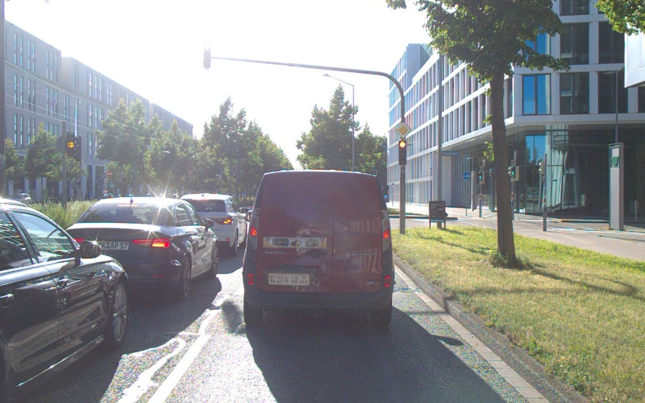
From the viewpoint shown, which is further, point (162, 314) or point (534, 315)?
point (162, 314)

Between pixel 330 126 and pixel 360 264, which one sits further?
pixel 330 126

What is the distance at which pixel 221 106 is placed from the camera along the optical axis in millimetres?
69153

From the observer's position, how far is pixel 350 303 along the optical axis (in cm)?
737

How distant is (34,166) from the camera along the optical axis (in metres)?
77.3

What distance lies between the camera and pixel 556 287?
10.3m

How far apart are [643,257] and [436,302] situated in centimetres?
1149

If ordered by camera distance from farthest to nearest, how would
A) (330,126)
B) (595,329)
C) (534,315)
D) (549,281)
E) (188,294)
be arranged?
1. (330,126)
2. (549,281)
3. (188,294)
4. (534,315)
5. (595,329)

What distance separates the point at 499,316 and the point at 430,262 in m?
5.60

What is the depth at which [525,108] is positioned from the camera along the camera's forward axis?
49507 millimetres

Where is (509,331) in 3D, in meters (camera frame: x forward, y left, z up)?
(7.14, -1.98, -1.31)

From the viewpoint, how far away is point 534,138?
5366 cm

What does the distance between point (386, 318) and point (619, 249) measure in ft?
52.6

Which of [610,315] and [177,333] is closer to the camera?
[177,333]

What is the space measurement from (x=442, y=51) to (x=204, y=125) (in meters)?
57.8

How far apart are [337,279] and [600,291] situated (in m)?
4.66

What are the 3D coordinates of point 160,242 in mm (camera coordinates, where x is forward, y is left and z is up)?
(9010, 2147, -518)

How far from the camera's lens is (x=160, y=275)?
8975 millimetres

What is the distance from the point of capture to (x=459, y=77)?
231 feet

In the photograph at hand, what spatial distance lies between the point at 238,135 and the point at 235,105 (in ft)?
12.4

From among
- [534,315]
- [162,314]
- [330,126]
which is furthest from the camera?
[330,126]

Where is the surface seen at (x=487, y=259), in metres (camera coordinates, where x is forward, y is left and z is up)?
(14.06, -3.45, -1.16)

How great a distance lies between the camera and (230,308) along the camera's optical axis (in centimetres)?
905
